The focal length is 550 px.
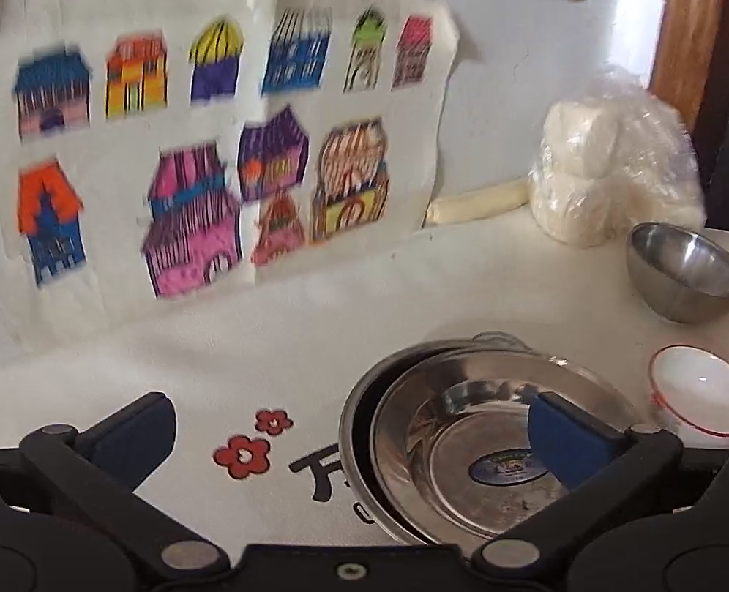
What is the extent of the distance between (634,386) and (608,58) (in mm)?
495

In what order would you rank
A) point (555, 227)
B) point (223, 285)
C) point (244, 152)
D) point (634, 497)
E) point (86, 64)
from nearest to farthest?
point (634, 497)
point (86, 64)
point (244, 152)
point (223, 285)
point (555, 227)

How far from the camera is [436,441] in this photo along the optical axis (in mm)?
302

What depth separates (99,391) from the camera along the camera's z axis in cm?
30.9

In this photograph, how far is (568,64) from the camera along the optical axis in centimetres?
58.6

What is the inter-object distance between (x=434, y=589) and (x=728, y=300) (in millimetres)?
441

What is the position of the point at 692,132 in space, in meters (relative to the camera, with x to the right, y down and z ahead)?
(0.431, -0.208, 0.600)

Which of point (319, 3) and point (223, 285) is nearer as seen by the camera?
point (319, 3)

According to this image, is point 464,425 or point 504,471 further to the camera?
point 464,425

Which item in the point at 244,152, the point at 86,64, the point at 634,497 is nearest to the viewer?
the point at 634,497

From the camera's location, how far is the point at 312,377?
0.349 m

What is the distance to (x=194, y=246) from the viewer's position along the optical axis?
0.379 meters

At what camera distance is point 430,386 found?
12.61 inches

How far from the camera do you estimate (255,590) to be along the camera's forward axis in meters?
0.055

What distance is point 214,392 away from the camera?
32.6cm

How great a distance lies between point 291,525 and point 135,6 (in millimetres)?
297

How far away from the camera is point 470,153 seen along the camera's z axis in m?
0.539

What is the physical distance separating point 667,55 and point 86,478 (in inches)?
29.23

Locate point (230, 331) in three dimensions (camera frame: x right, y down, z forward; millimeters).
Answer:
(-92, 25, 372)

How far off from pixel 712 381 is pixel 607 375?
82 mm

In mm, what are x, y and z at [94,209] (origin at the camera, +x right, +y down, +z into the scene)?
(-169, -53, 311)

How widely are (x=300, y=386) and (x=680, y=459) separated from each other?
0.277m
